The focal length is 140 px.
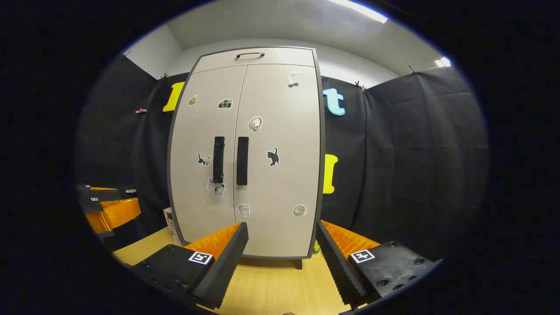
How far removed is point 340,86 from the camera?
3.450 ft

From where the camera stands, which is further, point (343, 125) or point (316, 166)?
point (343, 125)

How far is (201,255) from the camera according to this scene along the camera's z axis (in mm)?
62

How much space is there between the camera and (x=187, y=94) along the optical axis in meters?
0.39

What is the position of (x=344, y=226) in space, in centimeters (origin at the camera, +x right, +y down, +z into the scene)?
(54.1, 63.6, 98.3)

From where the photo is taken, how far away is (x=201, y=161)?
39.3 cm

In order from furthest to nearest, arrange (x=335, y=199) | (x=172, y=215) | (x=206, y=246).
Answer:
(x=335, y=199), (x=172, y=215), (x=206, y=246)

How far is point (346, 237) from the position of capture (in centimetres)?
9.7

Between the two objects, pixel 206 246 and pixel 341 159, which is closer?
pixel 206 246

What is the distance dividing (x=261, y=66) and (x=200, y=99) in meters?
0.26

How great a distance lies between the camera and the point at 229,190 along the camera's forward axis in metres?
0.40

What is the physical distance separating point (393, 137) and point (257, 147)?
94.0 cm

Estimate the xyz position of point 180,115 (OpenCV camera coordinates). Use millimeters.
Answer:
(-361, -187, 386)

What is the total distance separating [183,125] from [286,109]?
0.36m

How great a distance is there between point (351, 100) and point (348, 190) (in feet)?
2.98

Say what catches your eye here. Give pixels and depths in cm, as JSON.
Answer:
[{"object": "cabinet", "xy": [245, 153], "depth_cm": 36.6}]

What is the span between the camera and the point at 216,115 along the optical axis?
394 millimetres

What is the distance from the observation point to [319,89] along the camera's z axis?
39.7 centimetres
